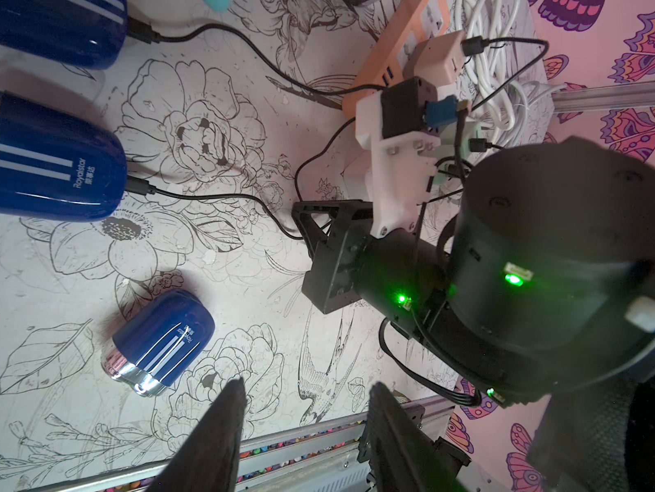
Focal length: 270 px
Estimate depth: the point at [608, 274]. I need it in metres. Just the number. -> 0.091
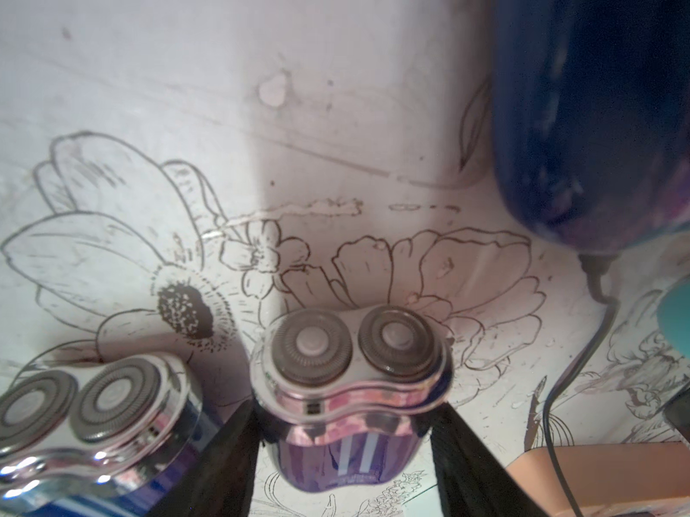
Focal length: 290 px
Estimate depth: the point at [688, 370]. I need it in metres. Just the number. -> 0.154
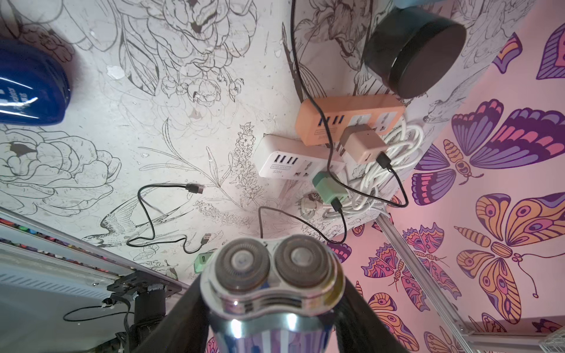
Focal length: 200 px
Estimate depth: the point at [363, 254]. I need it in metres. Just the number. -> 0.773
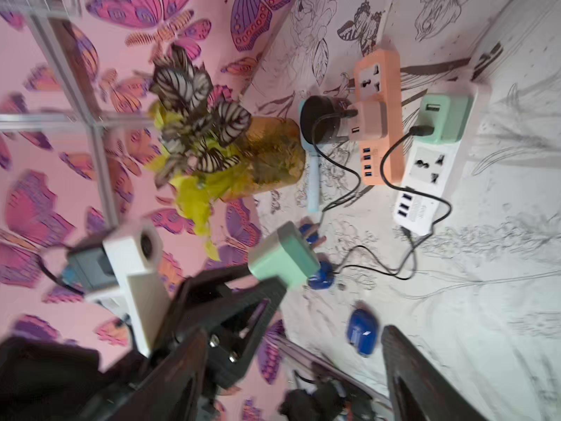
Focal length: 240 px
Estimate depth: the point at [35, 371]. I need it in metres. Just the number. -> 0.168
